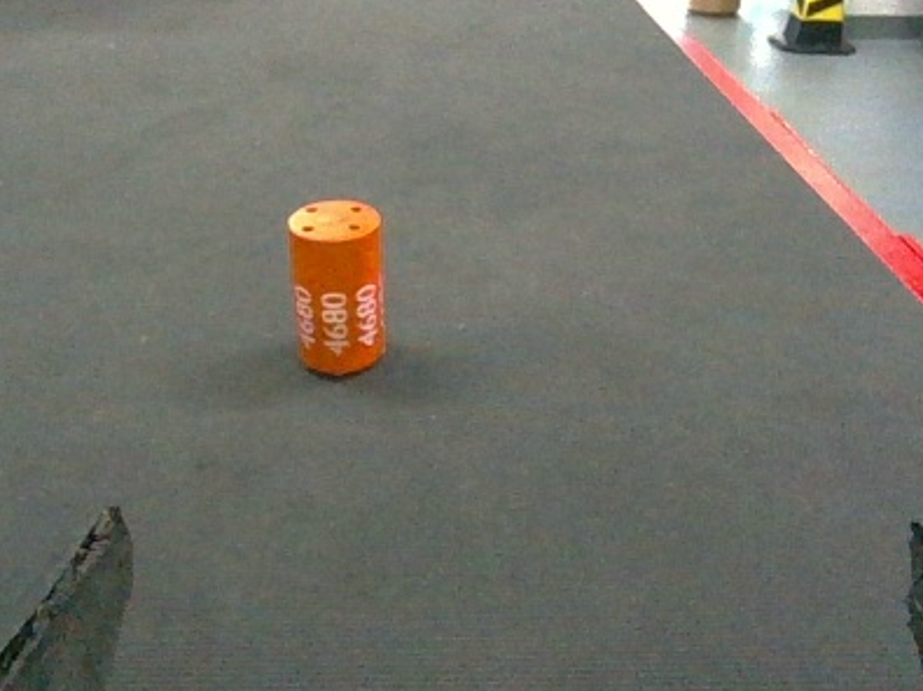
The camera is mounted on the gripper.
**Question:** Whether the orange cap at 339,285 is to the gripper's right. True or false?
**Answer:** False

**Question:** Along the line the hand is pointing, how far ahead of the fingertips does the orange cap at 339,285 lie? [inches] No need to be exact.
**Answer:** Around 12 inches

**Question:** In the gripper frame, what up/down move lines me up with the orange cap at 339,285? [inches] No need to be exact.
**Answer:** Down: 6 inches

